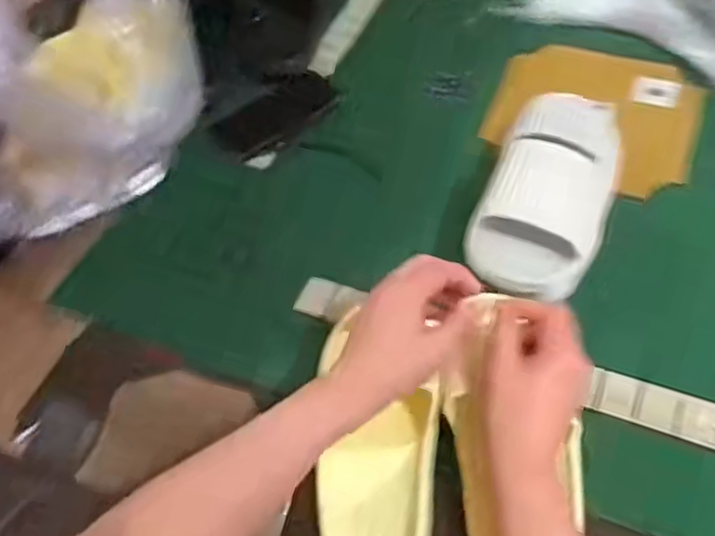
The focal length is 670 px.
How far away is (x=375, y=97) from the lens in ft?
2.653

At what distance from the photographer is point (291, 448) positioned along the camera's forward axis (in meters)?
0.437

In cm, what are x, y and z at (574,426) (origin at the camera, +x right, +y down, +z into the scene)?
(16.3, 12.0, 50.3)

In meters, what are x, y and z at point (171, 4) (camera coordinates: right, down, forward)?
(-0.192, -0.273, 0.690)

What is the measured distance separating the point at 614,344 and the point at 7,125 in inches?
25.98

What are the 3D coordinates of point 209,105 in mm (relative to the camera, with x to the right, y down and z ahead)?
(-166, -183, 749)

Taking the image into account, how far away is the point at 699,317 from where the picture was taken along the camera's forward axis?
678 mm

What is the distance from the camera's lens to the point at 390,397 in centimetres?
46.3

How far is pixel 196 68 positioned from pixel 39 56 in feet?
0.530

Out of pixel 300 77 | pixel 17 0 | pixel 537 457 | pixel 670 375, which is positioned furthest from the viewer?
pixel 300 77

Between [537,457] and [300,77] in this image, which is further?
[300,77]

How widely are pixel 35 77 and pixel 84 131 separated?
75mm

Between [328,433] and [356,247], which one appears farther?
[356,247]

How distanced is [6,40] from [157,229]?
21.5 cm

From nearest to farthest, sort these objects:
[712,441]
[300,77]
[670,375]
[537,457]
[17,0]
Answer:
[537,457], [712,441], [17,0], [670,375], [300,77]

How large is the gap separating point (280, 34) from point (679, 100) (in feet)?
1.577

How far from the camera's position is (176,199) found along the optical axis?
2.319ft

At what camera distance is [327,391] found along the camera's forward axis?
1.478 feet

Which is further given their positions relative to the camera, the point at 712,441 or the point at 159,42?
the point at 159,42

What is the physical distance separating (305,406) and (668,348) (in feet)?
1.433

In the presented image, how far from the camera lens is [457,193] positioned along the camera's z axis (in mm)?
723

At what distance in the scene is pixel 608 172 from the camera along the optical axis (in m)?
0.642

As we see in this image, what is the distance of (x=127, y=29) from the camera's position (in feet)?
2.205
